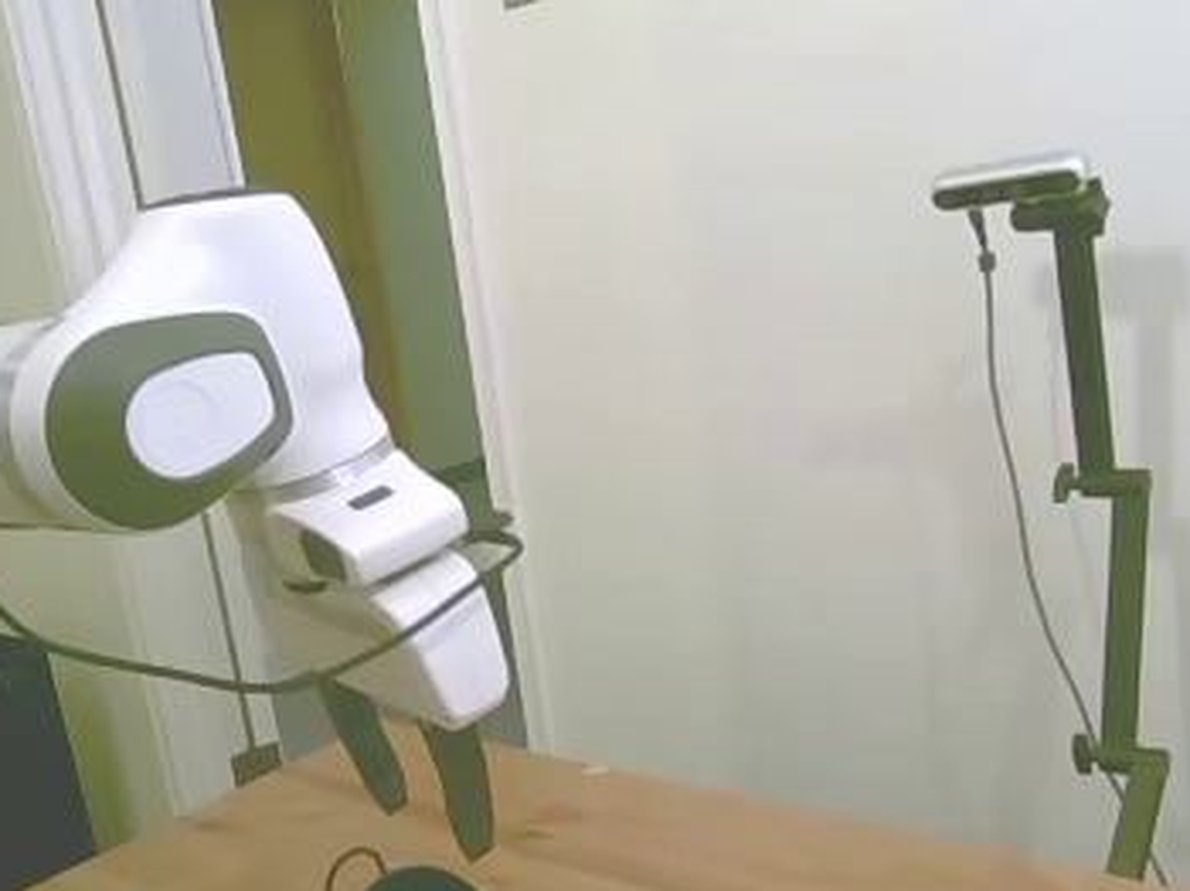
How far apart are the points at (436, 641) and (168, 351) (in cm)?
17.0
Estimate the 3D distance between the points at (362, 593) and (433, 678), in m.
0.05
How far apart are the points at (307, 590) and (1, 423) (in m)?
0.17
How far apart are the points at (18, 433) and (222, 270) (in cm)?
11.0
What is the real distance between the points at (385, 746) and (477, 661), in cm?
16.4
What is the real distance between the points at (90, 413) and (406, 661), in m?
0.18
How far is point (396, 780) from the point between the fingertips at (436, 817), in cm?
4.1
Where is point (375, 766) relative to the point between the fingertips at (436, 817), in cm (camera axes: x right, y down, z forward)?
-3.6, -2.6, 1.7
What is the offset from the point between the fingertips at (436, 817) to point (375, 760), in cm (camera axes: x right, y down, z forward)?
-3.6, -3.0, 1.6
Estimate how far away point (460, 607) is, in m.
0.61
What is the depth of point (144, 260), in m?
0.57
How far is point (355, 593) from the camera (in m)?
0.62
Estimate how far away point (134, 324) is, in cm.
54.5
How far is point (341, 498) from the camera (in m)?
0.62
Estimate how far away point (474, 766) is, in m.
0.68
